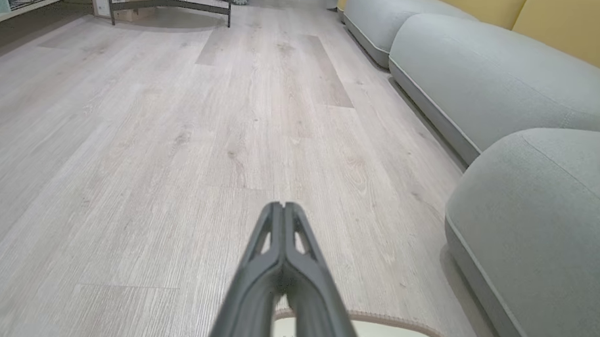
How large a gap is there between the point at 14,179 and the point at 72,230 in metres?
0.259

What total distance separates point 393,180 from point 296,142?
336mm

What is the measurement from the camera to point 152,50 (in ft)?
5.226

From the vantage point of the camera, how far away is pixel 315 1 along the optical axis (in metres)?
3.401

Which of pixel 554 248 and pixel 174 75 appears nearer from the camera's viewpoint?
pixel 554 248

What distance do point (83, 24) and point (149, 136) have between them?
1.332 m

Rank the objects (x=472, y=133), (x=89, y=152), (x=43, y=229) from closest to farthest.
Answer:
(x=43, y=229) → (x=89, y=152) → (x=472, y=133)

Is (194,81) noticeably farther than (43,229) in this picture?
Yes

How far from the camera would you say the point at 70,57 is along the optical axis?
1383mm

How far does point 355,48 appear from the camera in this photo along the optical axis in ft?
7.291

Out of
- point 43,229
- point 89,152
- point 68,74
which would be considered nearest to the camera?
point 43,229

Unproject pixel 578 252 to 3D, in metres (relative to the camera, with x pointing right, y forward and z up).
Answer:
(0.380, 0.431, -0.115)

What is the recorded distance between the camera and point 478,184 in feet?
2.066

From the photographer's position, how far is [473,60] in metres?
1.106

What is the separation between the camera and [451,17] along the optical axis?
154.2 centimetres

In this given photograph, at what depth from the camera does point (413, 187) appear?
980mm

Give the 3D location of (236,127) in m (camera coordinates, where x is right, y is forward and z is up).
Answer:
(-0.221, 1.114, 0.145)

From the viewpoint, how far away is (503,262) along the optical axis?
54.6cm

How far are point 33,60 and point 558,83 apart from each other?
190.0 cm

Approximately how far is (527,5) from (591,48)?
49.0 centimetres

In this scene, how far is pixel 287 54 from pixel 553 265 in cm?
168.5

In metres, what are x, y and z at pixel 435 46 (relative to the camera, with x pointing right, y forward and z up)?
(0.552, 1.324, 0.498)

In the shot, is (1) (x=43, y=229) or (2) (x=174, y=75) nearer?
(1) (x=43, y=229)
